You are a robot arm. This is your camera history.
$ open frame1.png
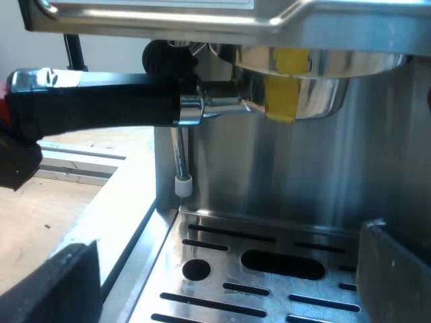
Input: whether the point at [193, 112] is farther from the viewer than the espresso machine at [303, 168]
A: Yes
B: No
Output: B: No
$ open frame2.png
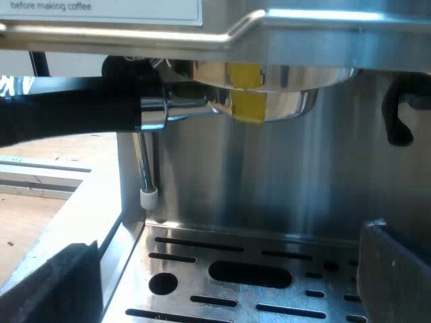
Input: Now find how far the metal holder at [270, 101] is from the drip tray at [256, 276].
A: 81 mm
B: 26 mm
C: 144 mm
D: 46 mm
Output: C: 144 mm
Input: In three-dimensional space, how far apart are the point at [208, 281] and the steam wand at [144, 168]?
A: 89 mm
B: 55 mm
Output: A: 89 mm
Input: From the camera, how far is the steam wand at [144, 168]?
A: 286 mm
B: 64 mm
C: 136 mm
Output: A: 286 mm
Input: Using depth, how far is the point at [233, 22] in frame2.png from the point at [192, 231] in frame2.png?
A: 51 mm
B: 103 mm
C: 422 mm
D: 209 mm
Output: D: 209 mm
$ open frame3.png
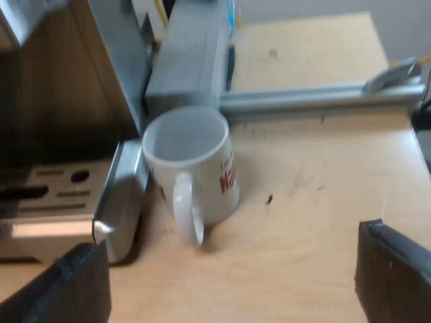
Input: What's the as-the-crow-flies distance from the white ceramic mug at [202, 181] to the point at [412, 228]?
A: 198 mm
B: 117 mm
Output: A: 198 mm
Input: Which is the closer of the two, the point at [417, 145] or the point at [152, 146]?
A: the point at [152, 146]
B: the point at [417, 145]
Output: A: the point at [152, 146]
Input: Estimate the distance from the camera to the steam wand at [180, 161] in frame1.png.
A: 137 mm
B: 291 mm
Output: B: 291 mm
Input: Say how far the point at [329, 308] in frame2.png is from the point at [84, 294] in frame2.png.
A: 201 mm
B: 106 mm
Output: A: 201 mm
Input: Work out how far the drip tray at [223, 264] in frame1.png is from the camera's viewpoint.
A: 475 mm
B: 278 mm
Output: B: 278 mm
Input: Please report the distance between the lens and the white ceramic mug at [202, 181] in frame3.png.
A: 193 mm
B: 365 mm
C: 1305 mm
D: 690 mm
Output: B: 365 mm
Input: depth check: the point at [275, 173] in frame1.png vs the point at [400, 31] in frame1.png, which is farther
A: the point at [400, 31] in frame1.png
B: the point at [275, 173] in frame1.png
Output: B: the point at [275, 173] in frame1.png
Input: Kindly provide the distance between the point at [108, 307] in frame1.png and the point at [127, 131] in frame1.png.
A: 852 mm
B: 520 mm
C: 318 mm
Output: C: 318 mm
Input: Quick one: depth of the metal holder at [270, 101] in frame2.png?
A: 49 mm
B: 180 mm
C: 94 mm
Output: B: 180 mm
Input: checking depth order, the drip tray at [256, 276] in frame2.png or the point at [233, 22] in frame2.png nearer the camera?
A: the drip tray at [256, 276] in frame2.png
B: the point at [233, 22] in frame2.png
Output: B: the point at [233, 22] in frame2.png
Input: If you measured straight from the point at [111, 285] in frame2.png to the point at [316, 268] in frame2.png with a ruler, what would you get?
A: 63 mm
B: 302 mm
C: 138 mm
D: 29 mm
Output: C: 138 mm
